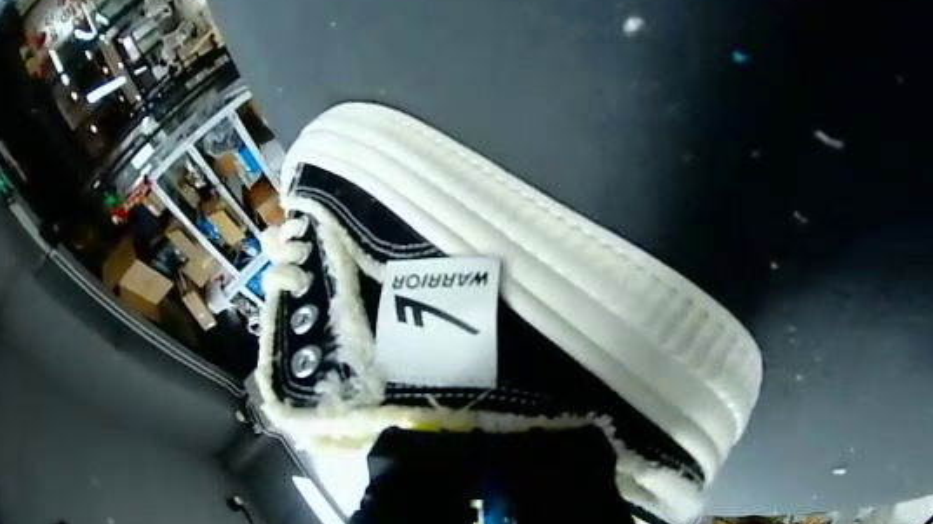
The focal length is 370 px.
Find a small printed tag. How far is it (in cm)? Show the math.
Pixel: (437, 307)
Opposite edges: (436, 384), (438, 257)
Size in the image = √((438 - 436)² + (384 - 257)²) = 127 px
Physical size ≈ 3.5 cm
Distance from the camera = focal length × physical size / size in the image = 370 × 3.5 / 127 = 10.2 cm
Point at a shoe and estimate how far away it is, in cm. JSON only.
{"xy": [611, 345], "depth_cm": 8.4}
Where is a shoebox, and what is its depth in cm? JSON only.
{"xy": [263, 202], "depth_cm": 242.4}
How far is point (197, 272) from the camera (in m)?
2.152
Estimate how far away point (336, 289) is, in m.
0.114
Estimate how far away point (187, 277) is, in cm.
214.3
